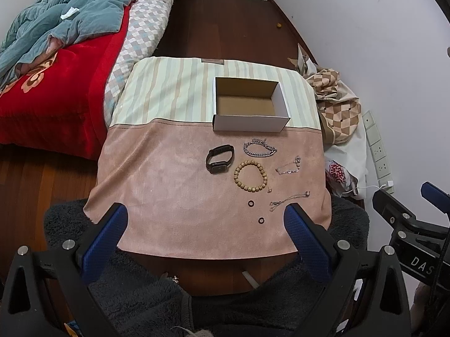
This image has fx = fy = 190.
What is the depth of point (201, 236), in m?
0.36
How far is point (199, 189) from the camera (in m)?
0.41
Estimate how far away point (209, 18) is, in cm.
149.4
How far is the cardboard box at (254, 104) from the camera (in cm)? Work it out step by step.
Physical span ~ 19.0 cm
Edges: (213, 103), (286, 105)
Span in the image = sqrt((286 - 213)**2 + (105 - 103)**2) = 73 px
Depth = focal length * physical span / span in the image = 190 * 19.0 / 73 = 49.5 cm
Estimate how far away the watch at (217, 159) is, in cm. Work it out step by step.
Physical span ~ 6.6 cm
Edges: (206, 162), (233, 156)
Span in the image = sqrt((233 - 206)**2 + (162 - 156)**2) = 28 px
Depth = focal length * physical span / span in the image = 190 * 6.6 / 28 = 44.8 cm
